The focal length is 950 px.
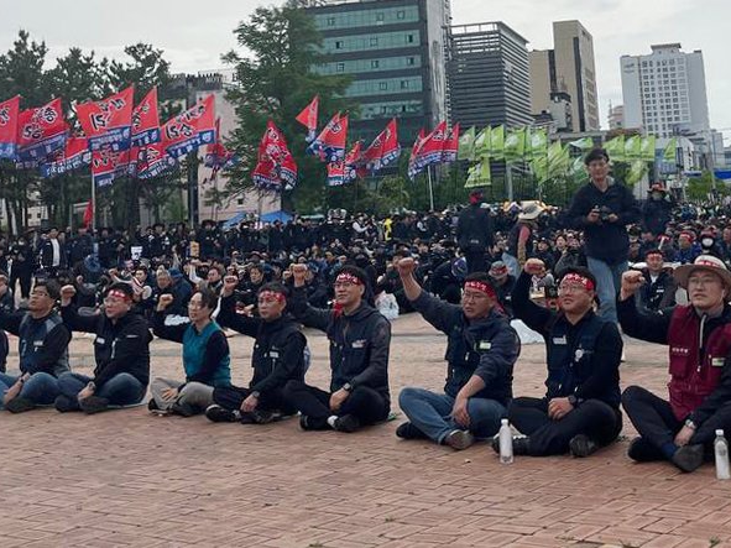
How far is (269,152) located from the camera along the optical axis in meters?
33.9

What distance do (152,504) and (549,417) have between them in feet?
8.66

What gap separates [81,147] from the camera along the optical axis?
33018mm

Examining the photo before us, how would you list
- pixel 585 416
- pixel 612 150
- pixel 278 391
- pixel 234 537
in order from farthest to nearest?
pixel 612 150 → pixel 278 391 → pixel 585 416 → pixel 234 537

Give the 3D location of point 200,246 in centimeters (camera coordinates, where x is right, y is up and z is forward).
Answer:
(-470, 78, 2807)

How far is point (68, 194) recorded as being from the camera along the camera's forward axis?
48.3m

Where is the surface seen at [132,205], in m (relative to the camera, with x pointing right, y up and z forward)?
(-11.20, 3.30, 47.60)

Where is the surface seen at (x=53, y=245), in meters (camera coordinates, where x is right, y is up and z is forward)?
(-7.69, 0.71, 24.55)

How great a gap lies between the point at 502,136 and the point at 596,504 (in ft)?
160

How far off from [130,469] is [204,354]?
2.08 metres

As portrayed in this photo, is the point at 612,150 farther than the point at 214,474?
Yes

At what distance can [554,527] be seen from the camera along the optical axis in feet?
15.5

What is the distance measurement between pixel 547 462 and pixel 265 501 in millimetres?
1864

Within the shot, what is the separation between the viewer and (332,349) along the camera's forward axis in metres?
8.04

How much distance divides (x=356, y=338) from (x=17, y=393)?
4.08 metres

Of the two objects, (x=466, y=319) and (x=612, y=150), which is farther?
(x=612, y=150)

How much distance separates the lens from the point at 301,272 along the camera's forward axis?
12357 millimetres

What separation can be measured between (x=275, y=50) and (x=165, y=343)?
126 ft

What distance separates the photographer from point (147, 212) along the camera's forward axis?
73521 mm

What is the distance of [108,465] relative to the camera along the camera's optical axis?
717cm

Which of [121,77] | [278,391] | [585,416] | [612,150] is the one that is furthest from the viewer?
[612,150]

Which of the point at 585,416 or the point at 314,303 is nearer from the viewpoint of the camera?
the point at 585,416

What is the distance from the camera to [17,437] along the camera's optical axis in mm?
8638
